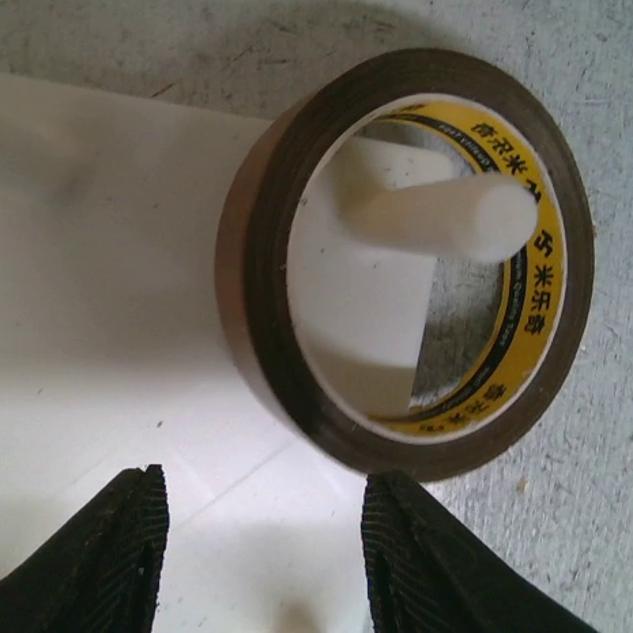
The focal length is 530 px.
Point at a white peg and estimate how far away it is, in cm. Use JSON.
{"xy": [481, 217], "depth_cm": 7.6}
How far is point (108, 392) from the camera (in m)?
0.133
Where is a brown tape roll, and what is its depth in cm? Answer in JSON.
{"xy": [451, 94], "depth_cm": 11.8}
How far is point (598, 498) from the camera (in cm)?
17.5
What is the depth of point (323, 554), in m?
0.148
